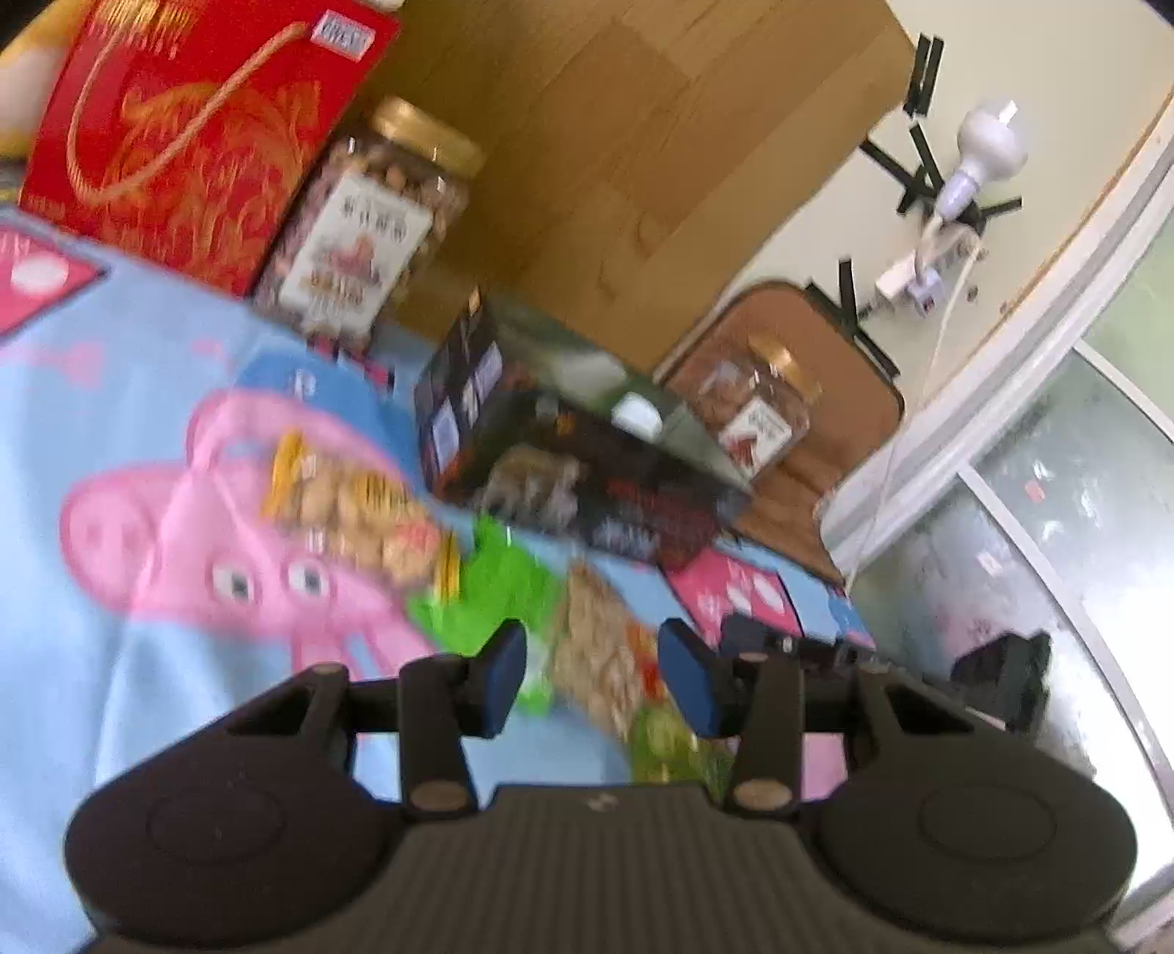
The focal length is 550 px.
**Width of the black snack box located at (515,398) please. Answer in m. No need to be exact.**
0.22 m

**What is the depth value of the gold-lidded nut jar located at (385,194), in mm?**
254 mm

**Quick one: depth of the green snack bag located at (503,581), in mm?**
234 mm

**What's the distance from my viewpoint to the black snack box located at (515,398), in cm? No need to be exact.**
24 cm

